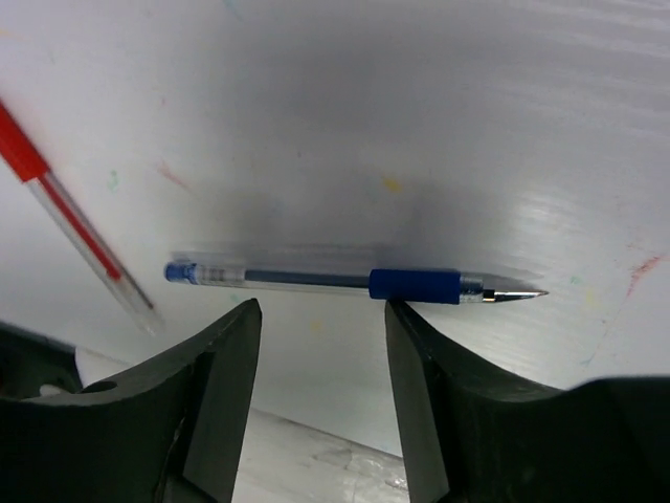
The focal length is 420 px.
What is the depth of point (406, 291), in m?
0.137
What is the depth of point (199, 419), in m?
0.082
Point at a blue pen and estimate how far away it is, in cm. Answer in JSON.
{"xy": [412, 285], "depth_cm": 13.6}
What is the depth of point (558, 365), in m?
0.140
